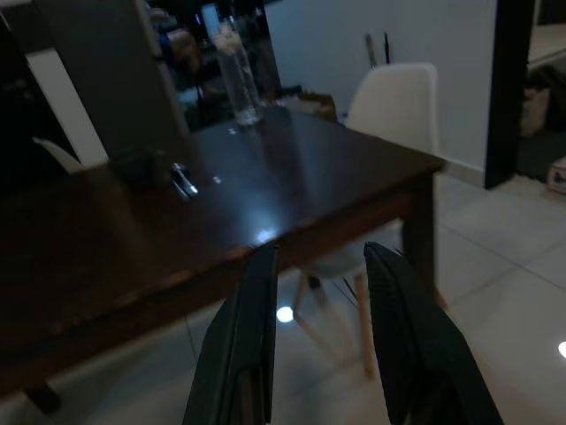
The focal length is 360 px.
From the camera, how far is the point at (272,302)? 0.082 m.
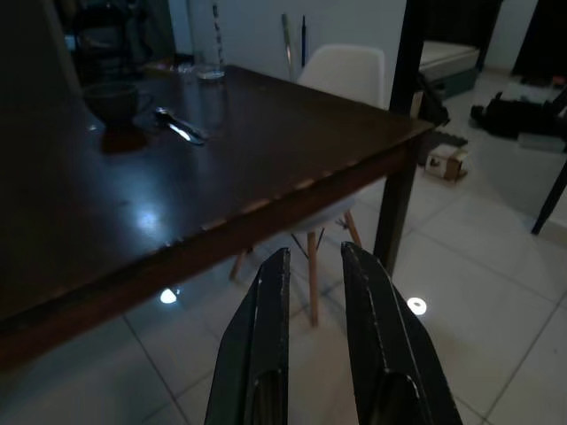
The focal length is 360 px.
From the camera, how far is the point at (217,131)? 0.633 m.
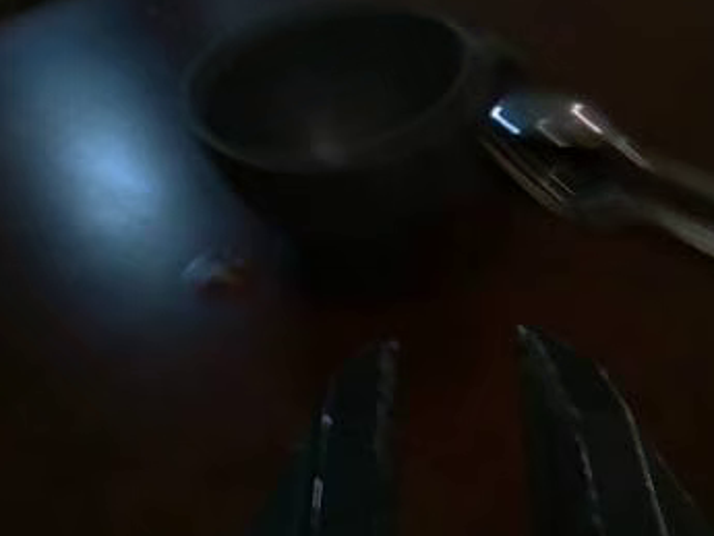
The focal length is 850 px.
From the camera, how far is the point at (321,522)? 0.076 m.
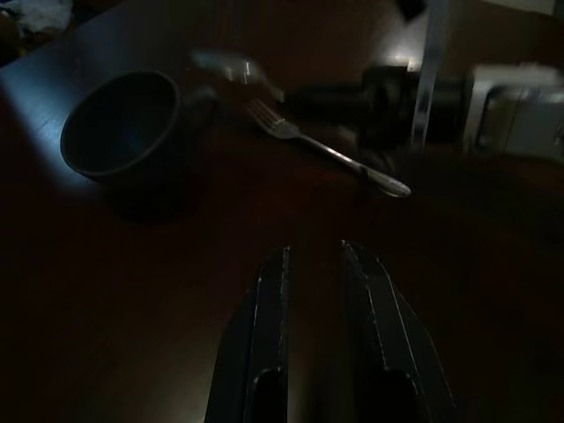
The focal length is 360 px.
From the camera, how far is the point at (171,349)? 0.223 m.
